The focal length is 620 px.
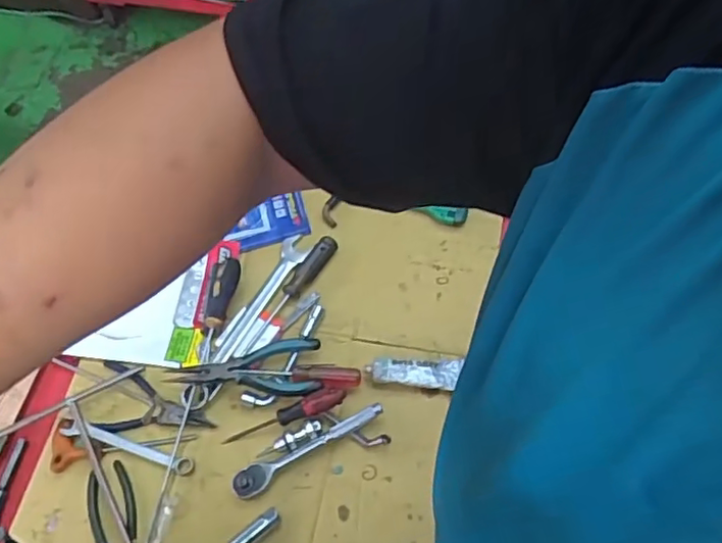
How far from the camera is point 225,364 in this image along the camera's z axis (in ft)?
2.577

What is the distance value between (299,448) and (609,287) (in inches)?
22.60

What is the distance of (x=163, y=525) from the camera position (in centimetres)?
72.7

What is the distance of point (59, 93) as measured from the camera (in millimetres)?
2023

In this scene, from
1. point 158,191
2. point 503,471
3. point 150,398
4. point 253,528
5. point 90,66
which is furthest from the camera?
point 90,66

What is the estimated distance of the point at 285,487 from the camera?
74.3 cm

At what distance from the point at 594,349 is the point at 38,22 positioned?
2.484 metres

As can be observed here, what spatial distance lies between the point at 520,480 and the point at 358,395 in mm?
498

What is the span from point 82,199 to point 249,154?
7.4 centimetres

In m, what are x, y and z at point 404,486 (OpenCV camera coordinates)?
(0.051, 0.254, 0.740)

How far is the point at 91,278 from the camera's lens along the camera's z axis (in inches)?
10.63

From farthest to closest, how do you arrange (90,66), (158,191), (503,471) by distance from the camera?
(90,66), (503,471), (158,191)

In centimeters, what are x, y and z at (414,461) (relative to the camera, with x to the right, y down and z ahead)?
(6.4, 22.9, 75.2)

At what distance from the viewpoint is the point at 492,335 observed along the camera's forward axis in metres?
0.330

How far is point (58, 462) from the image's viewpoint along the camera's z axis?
0.756 m

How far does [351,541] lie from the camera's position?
713 millimetres

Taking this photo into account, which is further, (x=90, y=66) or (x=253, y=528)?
(x=90, y=66)

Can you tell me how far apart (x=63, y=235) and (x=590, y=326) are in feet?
0.717

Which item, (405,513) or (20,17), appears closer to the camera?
(405,513)

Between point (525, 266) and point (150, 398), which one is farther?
point (150, 398)

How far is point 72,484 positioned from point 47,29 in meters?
1.961

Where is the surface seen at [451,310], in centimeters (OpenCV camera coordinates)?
(12.3, 5.3, 85.0)

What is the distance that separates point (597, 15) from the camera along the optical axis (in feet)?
0.727
